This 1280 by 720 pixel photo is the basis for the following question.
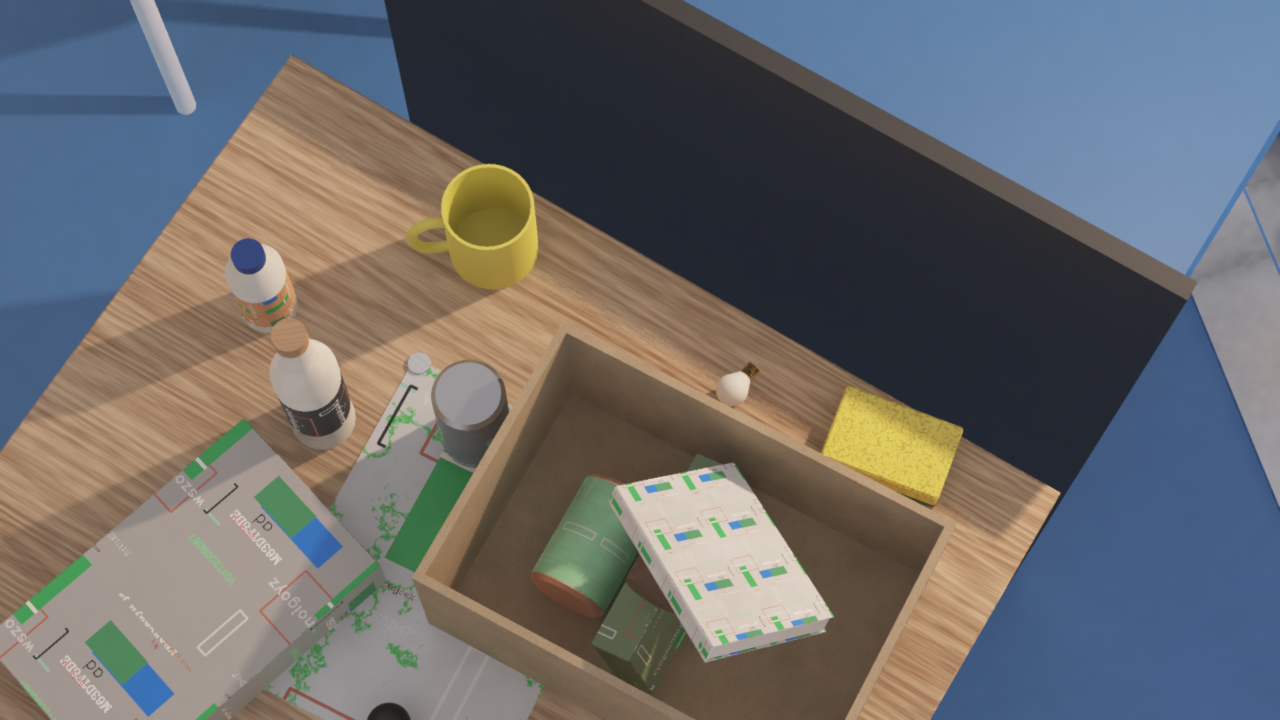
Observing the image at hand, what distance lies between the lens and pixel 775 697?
2.100 m

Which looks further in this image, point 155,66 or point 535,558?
point 155,66

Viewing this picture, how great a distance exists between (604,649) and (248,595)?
321 millimetres

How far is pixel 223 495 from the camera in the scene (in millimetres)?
2103

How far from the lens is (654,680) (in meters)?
2.078

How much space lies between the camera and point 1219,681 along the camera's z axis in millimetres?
3000

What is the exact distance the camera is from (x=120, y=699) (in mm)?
2042

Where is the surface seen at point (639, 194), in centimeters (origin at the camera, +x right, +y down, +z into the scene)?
(-0.1, -18.1, 256.7)

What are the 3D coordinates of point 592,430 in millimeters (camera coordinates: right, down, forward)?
(-44, 65, 2182)

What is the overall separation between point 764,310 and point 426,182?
53.7 centimetres

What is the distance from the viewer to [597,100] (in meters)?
2.405

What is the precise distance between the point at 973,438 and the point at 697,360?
54.4 centimetres

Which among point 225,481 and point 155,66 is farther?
point 155,66

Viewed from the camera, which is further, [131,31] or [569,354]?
[131,31]

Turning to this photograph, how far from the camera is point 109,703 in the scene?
6.696 ft

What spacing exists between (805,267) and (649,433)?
0.382 m

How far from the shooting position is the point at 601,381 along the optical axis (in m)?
2.110
